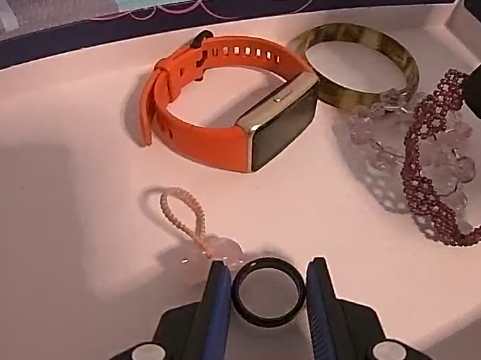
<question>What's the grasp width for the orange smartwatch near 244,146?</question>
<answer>6.5 cm</answer>
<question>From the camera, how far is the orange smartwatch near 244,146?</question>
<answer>14.7 cm</answer>
